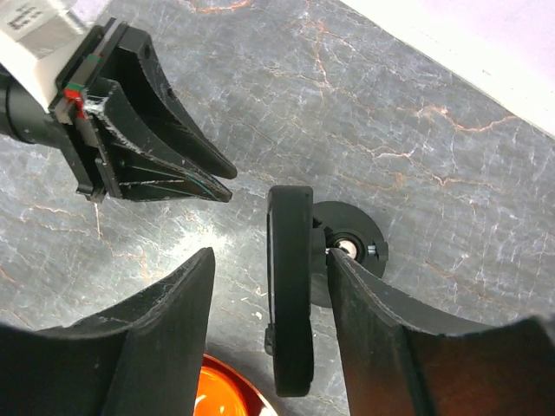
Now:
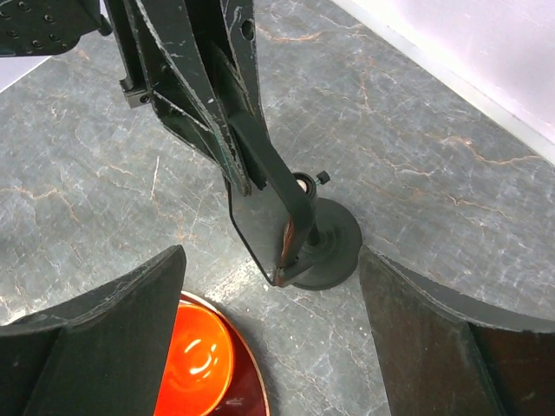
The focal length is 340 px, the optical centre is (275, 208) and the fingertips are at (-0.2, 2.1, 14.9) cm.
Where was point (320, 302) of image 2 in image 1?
[321, 319]
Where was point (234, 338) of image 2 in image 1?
[237, 384]
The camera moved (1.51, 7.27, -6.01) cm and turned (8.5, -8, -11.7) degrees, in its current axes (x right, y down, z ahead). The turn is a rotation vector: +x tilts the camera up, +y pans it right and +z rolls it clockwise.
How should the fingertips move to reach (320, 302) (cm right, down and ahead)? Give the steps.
Match in image 1: (321, 319)
Lens distortion: small
Corrected for the turn = (321, 319) rotated by (-8.5, 8, 11.7) degrees = (344, 395)
Shift in y = 395 - 302 = 93 px
Pixels from centre = 395 - 208 = 187 px
Depth = (focal length · move down - pixels from centre · move ahead) / shift = (340 · 7.27 - 187 · (-6.01)) / 93 = (2471.8 - (-1123.87)) / 93 = 3595.67 / 93 = 38.7 cm
Right of the camera = (x - centre x) · depth / focal length = (320 - 275) · 38.7 / 340 = 5.1 cm
Down from the camera = (y - centre y) · depth / focal length = (302 - 208) · 38.7 / 340 = 10.7 cm
Offset = (right, down, depth) - fingertips = (5.1, 10.7, 38.7) - (-0.2, 2.1, 14.9) = (5.3, 8.6, 23.8) cm
Between the fingers? no
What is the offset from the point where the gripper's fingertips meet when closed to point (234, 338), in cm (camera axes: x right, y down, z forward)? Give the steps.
Match in image 1: (237, 384)
Lens distortion: small
Corrected for the turn = (237, 384) rotated by (-8.5, 8, 11.7) degrees = (240, 443)
Shift in y = 443 - 338 = 105 px
Pixels from centre = 443 - 208 = 235 px
Depth = (focal length · move down - pixels from centre · move ahead) / shift = (340 · 7.27 - 235 · (-6.01)) / 105 = (2471.8 - (-1412.35)) / 105 = 3884.15 / 105 = 37.0 cm
Right of the camera = (x - centre x) · depth / focal length = (234 - 275) · 37.0 / 340 = -4.5 cm
Down from the camera = (y - centre y) · depth / focal length = (338 - 208) · 37.0 / 340 = 14.1 cm
Offset = (right, down, depth) - fingertips = (-4.5, 14.1, 37.0) - (-0.2, 2.1, 14.9) = (-4.3, 12.0, 22.1) cm
Between the fingers? no
